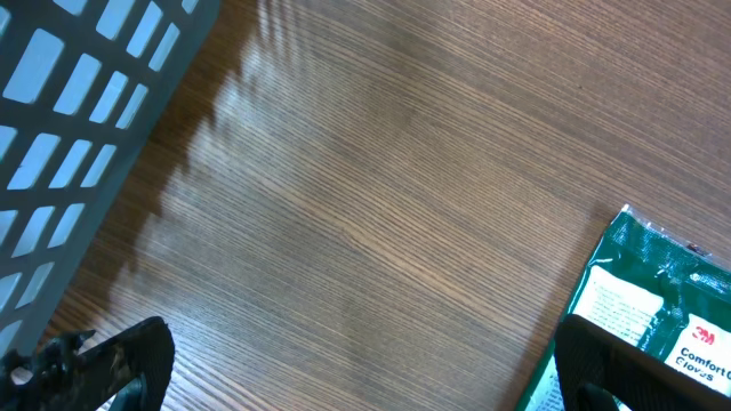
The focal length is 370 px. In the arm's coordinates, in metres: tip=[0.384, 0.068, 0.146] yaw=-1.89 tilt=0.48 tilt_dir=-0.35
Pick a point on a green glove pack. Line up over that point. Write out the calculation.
Green glove pack: pixel (653, 290)
Where the gripper would land: (361, 260)
Offset right in the image ≈ 0.198 m
Offset up in the image ≈ -0.018 m
Image right, in the arm's axes = (cos(yaw), sin(yaw)) = (cos(-1.89), sin(-1.89)) = (-0.314, -0.949)
Image up, in the arm's axes = (-sin(yaw), cos(yaw)) = (0.949, -0.314)
Move = offset right × image right + offset up × image up = 0.198 × (-0.314, -0.949) + (-0.018) × (0.949, -0.314) = (-0.079, -0.182) m
New position = tip + move = (0.384, 0.068) + (-0.079, -0.182) = (0.305, -0.114) m
Length of the move = √((-0.079)² + (-0.182)²) = 0.198 m
Lined up before moving (within 0.02 m)? 0.198 ≥ 0.02, so no
